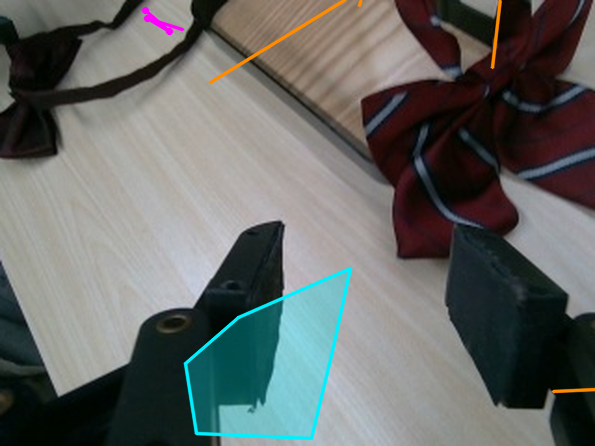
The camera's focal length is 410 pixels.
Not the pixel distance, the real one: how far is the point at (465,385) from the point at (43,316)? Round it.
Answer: Approximately 0.27 meters
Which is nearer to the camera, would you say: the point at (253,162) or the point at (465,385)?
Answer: The point at (465,385)
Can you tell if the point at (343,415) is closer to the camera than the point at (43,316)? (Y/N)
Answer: Y
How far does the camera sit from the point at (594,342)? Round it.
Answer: Approximately 0.06 meters
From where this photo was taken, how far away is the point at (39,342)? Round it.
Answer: Approximately 0.27 meters
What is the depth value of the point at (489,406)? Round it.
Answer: Approximately 0.18 meters
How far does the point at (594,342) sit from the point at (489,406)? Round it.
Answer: Approximately 0.14 meters
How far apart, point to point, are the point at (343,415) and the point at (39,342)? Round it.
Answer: Approximately 0.21 meters
